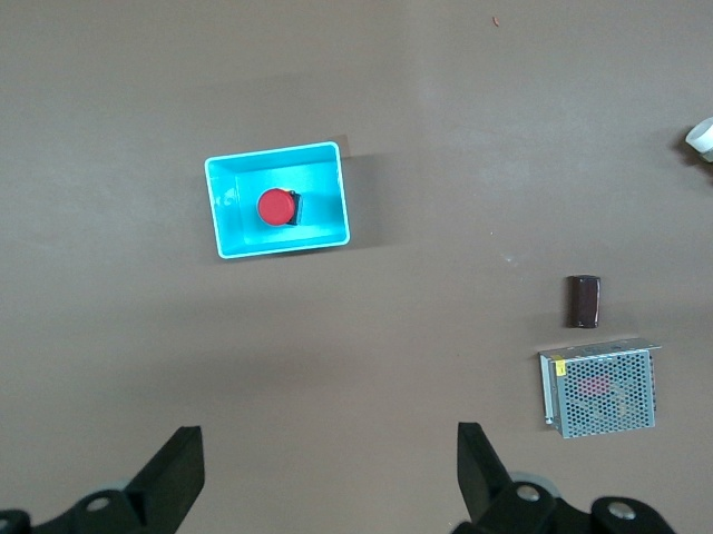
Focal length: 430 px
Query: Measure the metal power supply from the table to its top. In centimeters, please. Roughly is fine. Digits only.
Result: 4
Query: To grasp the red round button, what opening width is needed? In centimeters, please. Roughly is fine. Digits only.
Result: 4
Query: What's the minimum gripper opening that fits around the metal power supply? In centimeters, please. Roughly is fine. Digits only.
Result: 12
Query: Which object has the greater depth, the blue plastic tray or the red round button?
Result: blue plastic tray
